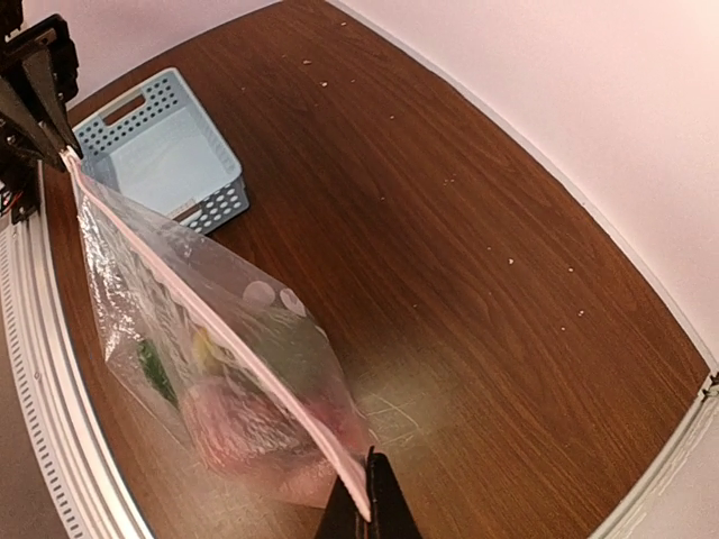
[request] Determine the additional camera distance of the spot at x=542, y=250 over the spot at x=115, y=429.
[reply] 0.098m.
[request] Of the two, the spot at x=425, y=419 and the spot at x=582, y=211, which one is farther back?
[reply] The spot at x=582, y=211.
[request] Is the spot at x=639, y=419 less than 0.2m out from the lens?
[reply] No.
[request] How far apart, point to point, are the spot at x=639, y=419 and the spot at x=582, y=211?
[reply] 0.296m.
[request] From this vantage point, how far off is the spot at x=189, y=207?
[reply] 0.384m.
